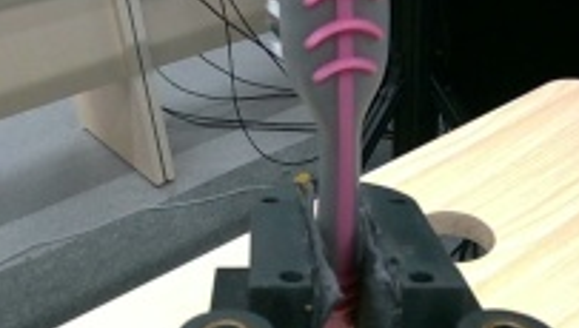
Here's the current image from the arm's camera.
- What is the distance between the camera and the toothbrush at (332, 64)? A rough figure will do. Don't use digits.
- Nine centimetres
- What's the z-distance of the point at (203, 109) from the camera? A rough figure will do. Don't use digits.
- Two hundred eight centimetres
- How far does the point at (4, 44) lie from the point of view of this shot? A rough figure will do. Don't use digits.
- One hundred thirty-three centimetres
